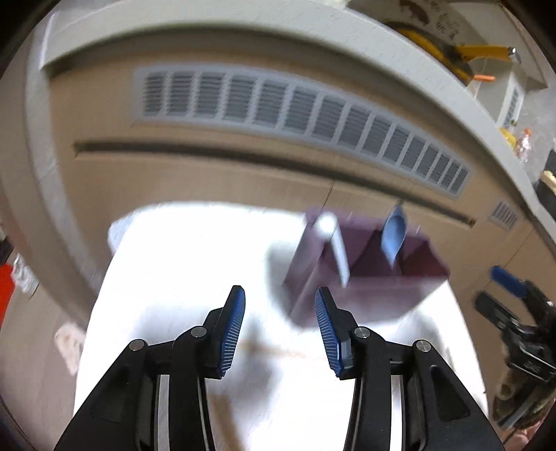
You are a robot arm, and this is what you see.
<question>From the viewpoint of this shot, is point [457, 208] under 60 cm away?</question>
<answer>Yes.</answer>
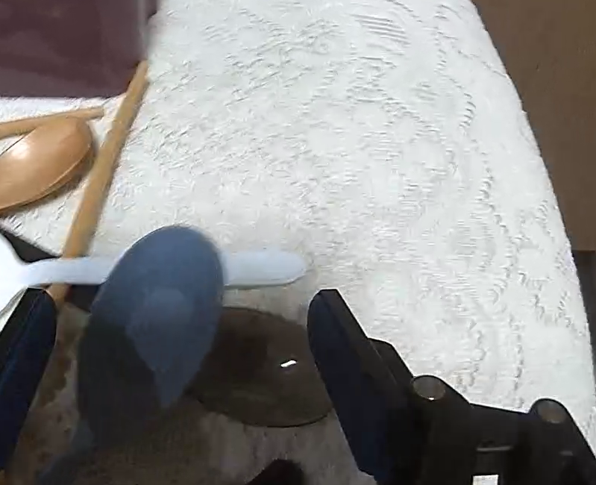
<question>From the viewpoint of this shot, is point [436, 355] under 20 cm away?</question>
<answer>Yes.</answer>
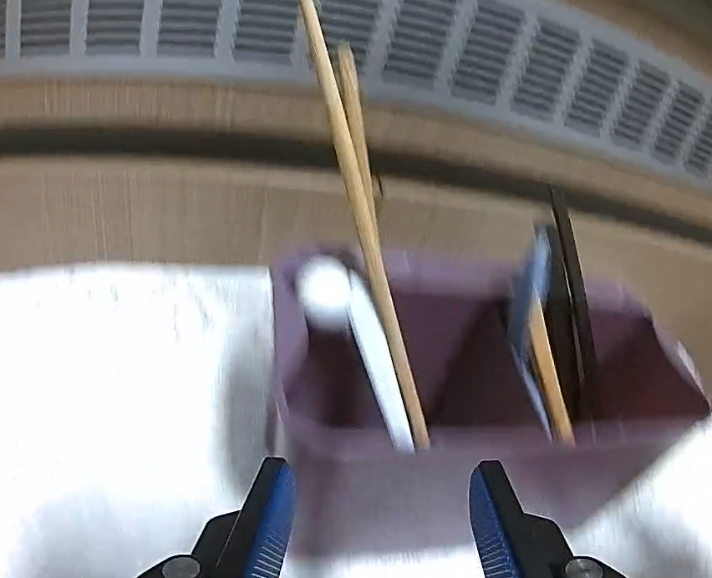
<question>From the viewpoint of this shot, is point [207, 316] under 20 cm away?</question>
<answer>No.</answer>
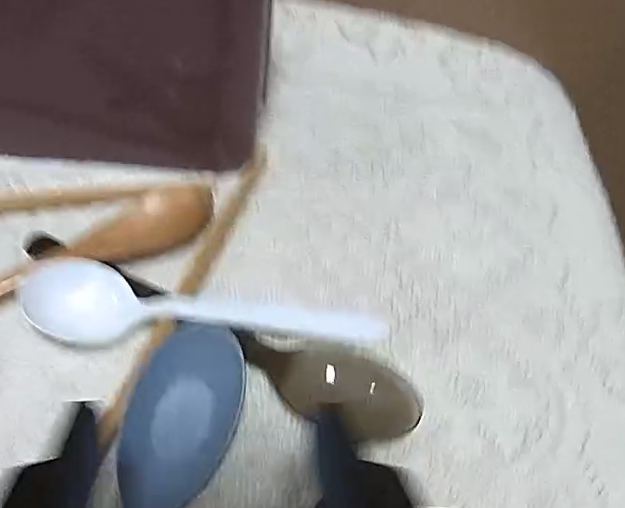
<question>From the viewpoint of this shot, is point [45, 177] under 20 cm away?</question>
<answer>No.</answer>
